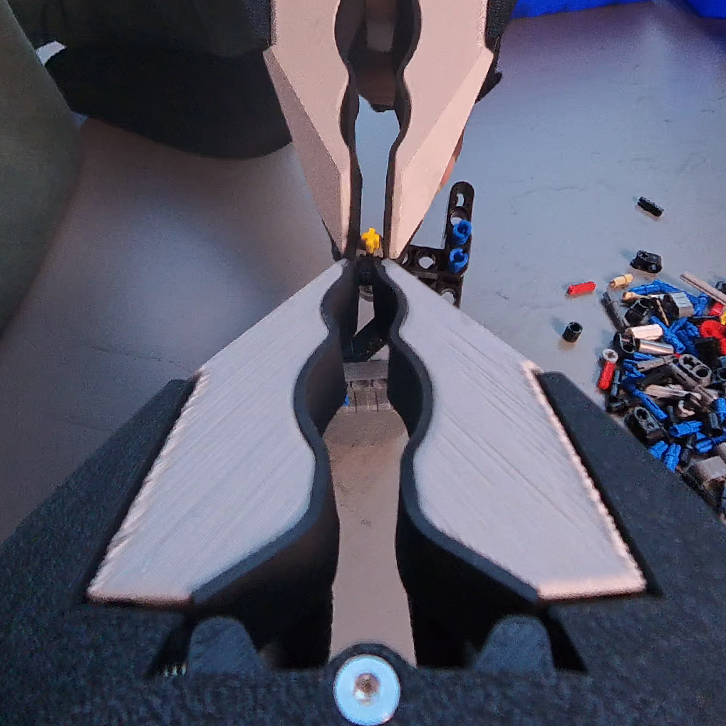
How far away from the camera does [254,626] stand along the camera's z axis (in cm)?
7.2

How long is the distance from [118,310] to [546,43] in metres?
0.42

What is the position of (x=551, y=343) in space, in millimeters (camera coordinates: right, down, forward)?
(94, -11, 281)

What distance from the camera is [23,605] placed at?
0.07 metres

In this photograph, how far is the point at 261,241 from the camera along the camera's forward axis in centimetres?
30.7

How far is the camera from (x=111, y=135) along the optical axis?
353 mm

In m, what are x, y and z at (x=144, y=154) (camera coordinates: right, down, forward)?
(-0.132, -0.129, 0.344)

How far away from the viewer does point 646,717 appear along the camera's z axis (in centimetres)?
5.2

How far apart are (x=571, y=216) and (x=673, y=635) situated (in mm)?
315

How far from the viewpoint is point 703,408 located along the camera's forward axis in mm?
255

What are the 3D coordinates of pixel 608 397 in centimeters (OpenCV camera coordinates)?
(11.3, 1.4, 26.2)

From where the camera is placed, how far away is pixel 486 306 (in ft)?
0.96

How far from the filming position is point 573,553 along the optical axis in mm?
69

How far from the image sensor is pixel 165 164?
34.0 cm
